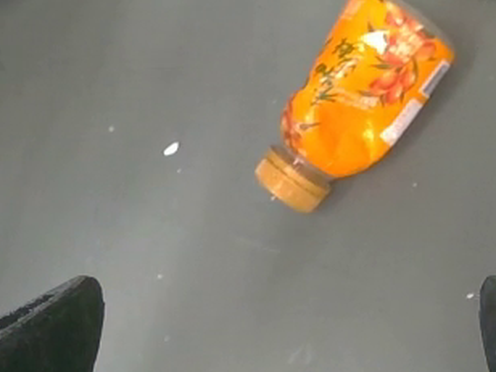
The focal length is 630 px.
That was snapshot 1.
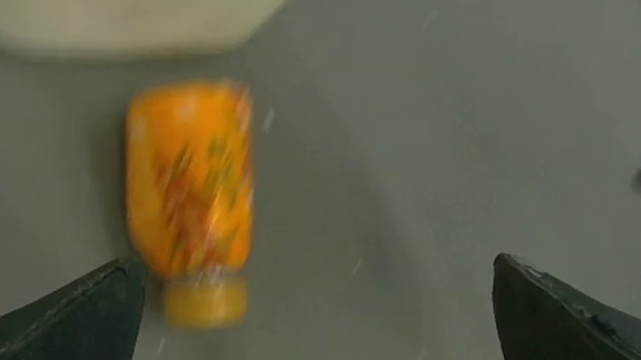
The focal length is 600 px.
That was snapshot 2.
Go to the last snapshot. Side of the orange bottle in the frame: left.
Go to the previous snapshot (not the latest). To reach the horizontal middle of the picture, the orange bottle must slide left.
